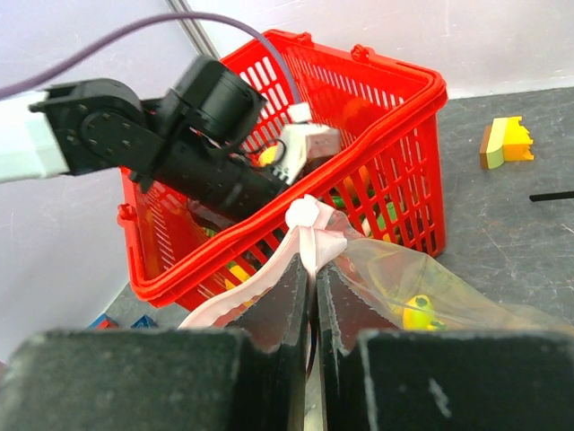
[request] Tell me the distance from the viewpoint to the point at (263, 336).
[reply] 7.5 cm
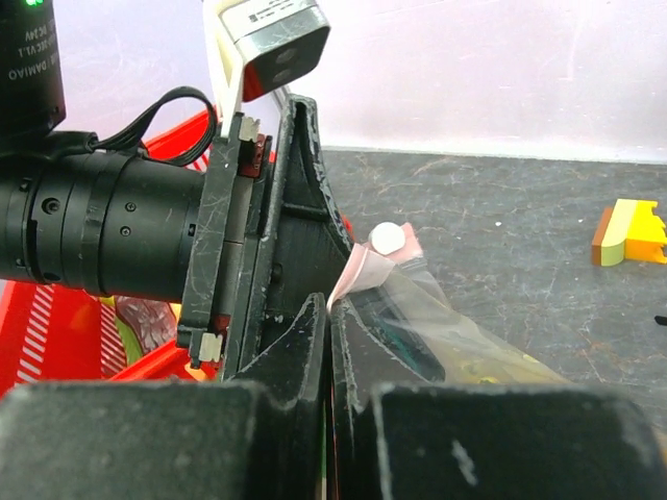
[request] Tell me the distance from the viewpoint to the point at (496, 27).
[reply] 61.2 cm
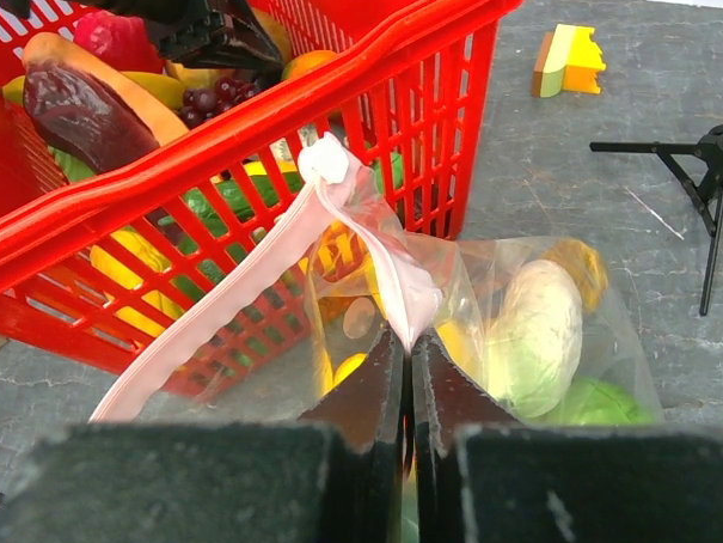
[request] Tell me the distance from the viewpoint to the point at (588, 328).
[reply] 36.4 cm
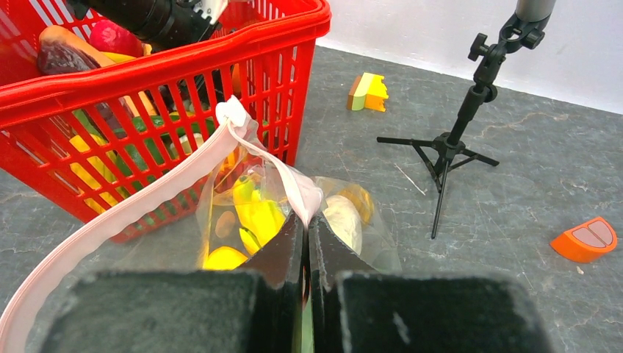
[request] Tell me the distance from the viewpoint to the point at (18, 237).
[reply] 40.0 cm
